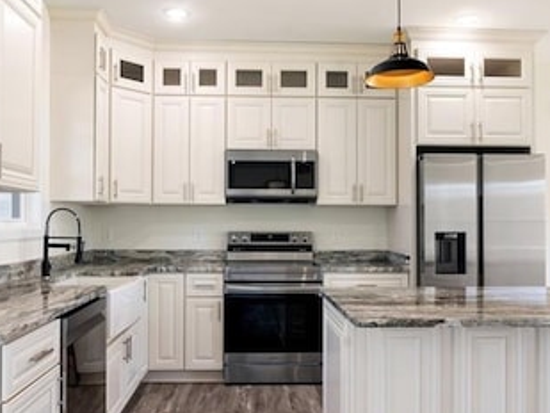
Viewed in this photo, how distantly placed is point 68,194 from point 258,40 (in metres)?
1.89

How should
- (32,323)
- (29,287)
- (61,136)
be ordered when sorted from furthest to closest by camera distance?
1. (61,136)
2. (29,287)
3. (32,323)

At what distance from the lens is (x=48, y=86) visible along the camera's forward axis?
3.43 meters

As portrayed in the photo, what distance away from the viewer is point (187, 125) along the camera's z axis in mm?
3896

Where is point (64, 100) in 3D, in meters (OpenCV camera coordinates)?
(-1.52, -0.76, 3.45)

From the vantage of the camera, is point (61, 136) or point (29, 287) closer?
point (29, 287)

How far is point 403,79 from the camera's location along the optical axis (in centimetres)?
229

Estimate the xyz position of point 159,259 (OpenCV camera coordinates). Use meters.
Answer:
(-1.01, 0.46, 4.13)

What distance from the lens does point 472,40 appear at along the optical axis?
3.76 m

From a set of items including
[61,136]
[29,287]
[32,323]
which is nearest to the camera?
[32,323]

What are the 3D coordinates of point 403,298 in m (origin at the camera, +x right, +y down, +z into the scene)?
(0.57, 0.41, 2.14)

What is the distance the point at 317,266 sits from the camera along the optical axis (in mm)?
3773

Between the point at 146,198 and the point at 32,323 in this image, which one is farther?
the point at 146,198

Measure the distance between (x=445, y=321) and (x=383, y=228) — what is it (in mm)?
2633

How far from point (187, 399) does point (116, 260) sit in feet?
4.54

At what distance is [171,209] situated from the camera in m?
4.24

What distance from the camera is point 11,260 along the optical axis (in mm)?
2752

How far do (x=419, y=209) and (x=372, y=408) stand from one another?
200 centimetres

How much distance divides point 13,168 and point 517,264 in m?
3.34

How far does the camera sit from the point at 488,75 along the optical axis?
3.80 meters

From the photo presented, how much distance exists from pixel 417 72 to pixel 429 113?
1.56m

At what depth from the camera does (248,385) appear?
3.55 meters
